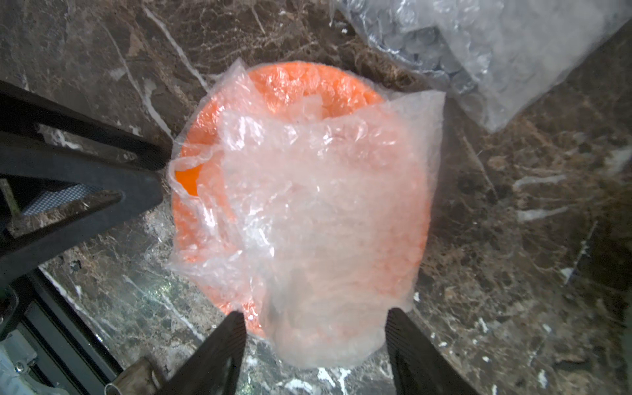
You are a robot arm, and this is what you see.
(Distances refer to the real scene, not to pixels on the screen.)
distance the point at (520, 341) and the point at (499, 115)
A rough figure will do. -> 12 centimetres.
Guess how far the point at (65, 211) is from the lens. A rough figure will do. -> 19 centimetres.
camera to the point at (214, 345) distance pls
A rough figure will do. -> 7 centimetres.
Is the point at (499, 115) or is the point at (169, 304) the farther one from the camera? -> The point at (169, 304).
